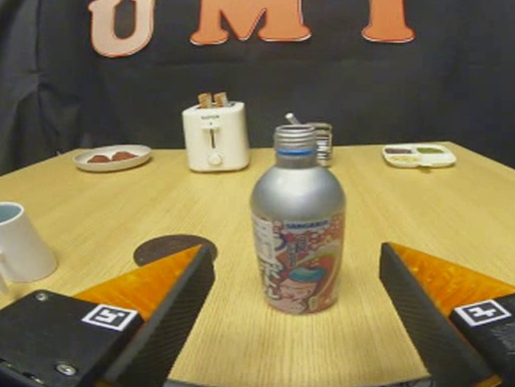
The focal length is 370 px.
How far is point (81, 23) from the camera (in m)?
1.046
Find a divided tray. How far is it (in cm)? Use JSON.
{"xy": [420, 155], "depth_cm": 65.4}
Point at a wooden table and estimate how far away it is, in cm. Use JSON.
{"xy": [486, 216], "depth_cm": 34.8}
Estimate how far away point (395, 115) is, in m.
0.935
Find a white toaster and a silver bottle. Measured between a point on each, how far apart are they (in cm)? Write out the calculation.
White toaster: at (214, 134), depth: about 60.8 cm
Silver bottle: at (297, 227), depth: about 17.3 cm
Difference across the image: about 15.5 cm
Depth difference = 60.8 - 17.3 = 43.5 cm
Total distance = sqrt(difference across the image^2 + depth difference^2) = sqrt(15.5^2 + 43.5^2) = 46.2 cm
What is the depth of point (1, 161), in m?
0.973
